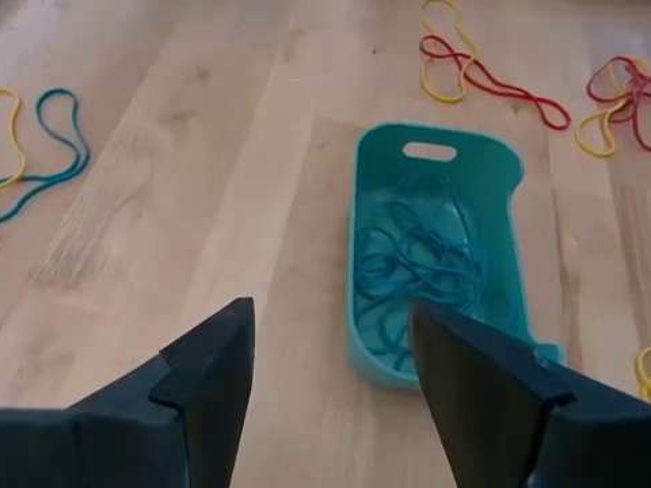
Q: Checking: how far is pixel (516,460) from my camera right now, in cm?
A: It's about 6.7 cm away.
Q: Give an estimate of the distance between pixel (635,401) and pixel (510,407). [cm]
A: ~1.6 cm
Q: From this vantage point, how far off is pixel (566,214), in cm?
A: I'd say 33.5 cm.
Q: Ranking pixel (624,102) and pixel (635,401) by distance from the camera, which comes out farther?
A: Pixel (624,102), by depth.
